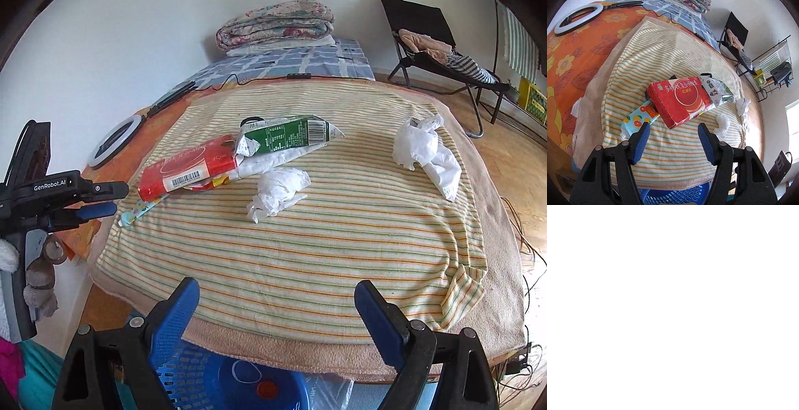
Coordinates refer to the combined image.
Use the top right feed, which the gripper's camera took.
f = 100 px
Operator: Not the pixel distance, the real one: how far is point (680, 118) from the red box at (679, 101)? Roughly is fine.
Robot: That's roughly 3 cm.
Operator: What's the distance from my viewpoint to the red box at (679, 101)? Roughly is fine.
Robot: 16 cm.
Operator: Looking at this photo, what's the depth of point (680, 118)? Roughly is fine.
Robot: 14 cm.
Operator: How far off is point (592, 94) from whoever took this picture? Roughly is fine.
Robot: Close to 12 cm.
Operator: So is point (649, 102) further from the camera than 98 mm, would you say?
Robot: yes
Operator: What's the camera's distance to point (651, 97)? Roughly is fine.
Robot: I'd estimate 15 cm.
